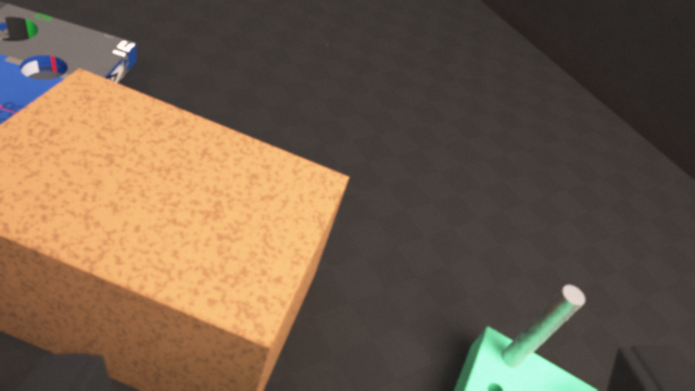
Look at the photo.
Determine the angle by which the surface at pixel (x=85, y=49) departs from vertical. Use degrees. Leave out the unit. 90
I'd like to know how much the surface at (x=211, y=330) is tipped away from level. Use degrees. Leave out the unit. 90
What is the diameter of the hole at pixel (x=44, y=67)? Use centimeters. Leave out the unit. 2
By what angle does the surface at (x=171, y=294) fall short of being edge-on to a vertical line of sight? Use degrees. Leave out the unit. 89
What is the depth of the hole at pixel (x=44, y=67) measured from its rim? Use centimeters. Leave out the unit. 1
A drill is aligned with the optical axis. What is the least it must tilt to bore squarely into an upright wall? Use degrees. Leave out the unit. 44
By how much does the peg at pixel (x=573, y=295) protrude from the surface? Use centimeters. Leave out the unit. 5
